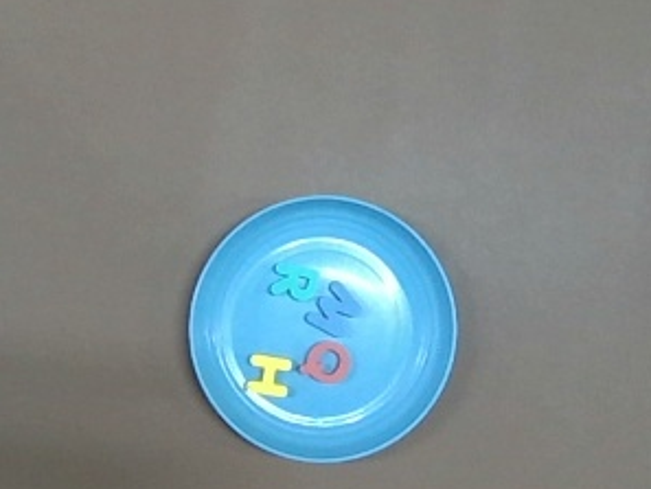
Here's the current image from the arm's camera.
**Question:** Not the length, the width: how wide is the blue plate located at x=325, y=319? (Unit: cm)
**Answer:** 19.7

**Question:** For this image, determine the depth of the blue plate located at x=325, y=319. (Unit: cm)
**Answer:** 64.4

